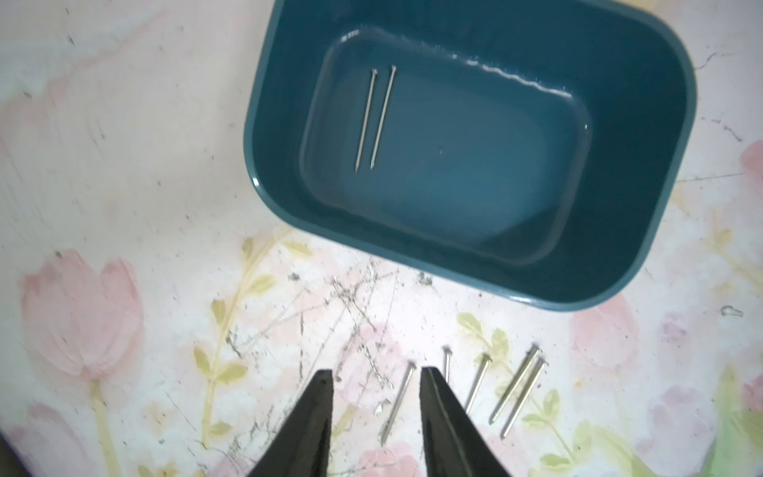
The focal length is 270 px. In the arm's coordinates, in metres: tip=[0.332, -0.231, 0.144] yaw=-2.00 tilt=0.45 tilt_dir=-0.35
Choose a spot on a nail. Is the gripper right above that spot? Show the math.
Nail: pixel (533, 351)
Where the gripper would land: (383, 295)
Offset right in the picture ≈ 0.124 m
Offset up in the picture ≈ -0.043 m
Picture right, in the arm's axes = (cos(yaw), sin(yaw)) = (cos(-2.00), sin(-2.00)) = (-0.416, -0.909)
Picture up, in the arm's axes = (-sin(yaw), cos(yaw)) = (0.909, -0.416)
Move = offset right × picture right + offset up × picture up = 0.124 × (-0.416, -0.909) + (-0.043) × (0.909, -0.416) = (-0.091, -0.095) m
Goal = tip + move = (0.332, -0.231) + (-0.091, -0.095) = (0.241, -0.326) m
Distance to move = √((-0.091)² + (-0.095)²) = 0.132 m
Lined up (within 0.02 m)? 0.132 ≥ 0.02, so no
